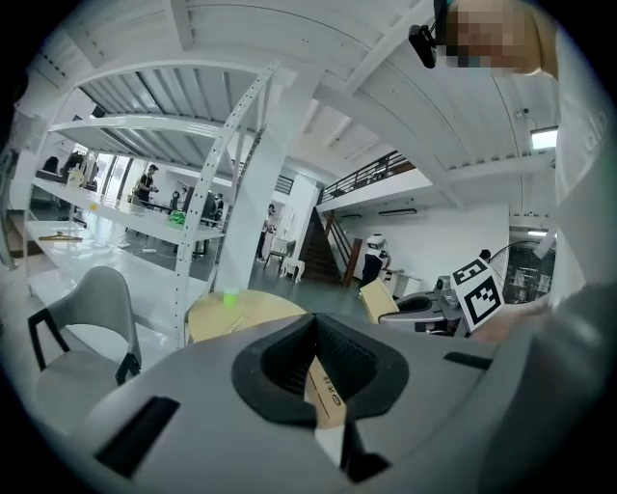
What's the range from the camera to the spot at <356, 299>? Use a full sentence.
The spot at <356, 299> appears at a camera distance of 2.93 m.

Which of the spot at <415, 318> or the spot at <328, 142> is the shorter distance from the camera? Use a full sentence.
When the spot at <415, 318> and the spot at <328, 142> are compared by distance to the camera, the closer is the spot at <415, 318>.

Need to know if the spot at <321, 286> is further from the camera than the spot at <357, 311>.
yes

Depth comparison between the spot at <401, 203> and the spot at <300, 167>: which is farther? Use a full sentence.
Out of the spot at <401, 203> and the spot at <300, 167>, the one further from the camera is the spot at <300, 167>.

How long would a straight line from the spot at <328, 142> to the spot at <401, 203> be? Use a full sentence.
Taking depth into account, the spot at <328, 142> and the spot at <401, 203> are 4.46 m apart.

